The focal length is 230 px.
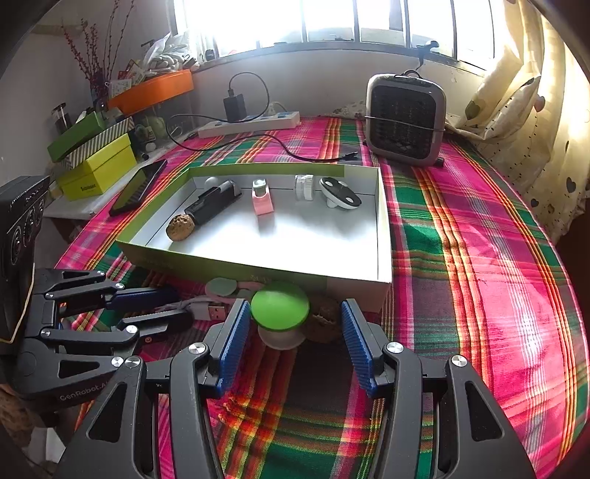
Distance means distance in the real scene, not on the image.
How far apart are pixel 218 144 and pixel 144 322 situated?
1.378ft

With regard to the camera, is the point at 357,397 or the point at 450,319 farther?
the point at 450,319

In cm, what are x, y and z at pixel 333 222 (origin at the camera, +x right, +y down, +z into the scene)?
(3.8, -2.3, 20.9)

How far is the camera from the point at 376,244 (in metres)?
0.184

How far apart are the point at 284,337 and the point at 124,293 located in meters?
0.119

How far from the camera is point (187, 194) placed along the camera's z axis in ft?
0.898

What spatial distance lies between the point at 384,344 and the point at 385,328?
62 millimetres

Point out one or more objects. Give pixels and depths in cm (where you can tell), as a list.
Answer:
- green-capped knob (279,305): 12.3 cm
- walnut (325,324): 12.1 cm
- grey heater (404,118): 24.5 cm
- box (258,265)

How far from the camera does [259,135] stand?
40.7 centimetres

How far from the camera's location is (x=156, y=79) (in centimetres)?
38.6

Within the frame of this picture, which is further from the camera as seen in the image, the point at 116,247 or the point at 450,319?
the point at 116,247

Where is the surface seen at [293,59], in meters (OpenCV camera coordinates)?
(0.002, -0.502, 0.452)

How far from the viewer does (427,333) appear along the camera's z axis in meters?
0.126

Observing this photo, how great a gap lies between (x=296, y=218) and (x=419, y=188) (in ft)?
0.537

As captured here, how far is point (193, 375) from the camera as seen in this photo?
0.062 metres

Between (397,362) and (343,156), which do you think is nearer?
(397,362)

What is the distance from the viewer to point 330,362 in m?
0.124

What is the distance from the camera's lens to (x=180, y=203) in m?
0.263
